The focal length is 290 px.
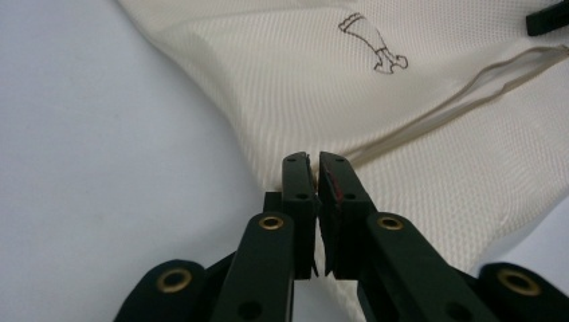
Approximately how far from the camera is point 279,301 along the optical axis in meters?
0.050

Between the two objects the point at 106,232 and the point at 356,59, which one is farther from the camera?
the point at 356,59

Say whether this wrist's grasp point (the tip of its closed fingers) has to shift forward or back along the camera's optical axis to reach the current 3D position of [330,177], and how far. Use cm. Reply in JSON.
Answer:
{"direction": "back", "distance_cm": 2.5}

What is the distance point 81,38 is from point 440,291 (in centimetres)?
31.3

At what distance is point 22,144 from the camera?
18.2 centimetres

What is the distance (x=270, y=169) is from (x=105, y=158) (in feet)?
0.371

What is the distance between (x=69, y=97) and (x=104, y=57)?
0.051m

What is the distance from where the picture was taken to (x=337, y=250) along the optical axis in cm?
7.8

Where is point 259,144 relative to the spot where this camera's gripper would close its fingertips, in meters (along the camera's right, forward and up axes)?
(-0.024, 0.049, 0.017)

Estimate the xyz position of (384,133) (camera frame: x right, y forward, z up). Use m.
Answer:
(0.065, 0.189, 0.018)

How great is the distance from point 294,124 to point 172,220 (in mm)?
91

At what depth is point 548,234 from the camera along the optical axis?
0.188 meters

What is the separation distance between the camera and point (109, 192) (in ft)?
0.561

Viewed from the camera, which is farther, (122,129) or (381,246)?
(122,129)

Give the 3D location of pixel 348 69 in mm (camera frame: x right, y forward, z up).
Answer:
(53, 242, 77)

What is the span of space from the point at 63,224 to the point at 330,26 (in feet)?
0.786

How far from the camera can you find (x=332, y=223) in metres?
0.081

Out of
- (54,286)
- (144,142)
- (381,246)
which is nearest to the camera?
(381,246)

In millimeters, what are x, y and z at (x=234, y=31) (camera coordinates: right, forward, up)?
(-37, 211, 94)

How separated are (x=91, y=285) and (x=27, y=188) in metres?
0.074

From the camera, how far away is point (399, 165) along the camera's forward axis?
0.586ft

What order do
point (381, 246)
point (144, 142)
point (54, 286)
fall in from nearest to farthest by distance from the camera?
point (381, 246) < point (54, 286) < point (144, 142)

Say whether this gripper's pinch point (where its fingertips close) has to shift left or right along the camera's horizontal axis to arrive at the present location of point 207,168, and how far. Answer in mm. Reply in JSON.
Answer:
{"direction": "left", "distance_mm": 60}

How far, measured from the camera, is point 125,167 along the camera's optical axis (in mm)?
182

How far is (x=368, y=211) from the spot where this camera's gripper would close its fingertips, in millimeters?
39

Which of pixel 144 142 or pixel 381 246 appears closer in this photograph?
pixel 381 246

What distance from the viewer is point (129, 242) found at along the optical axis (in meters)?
0.155
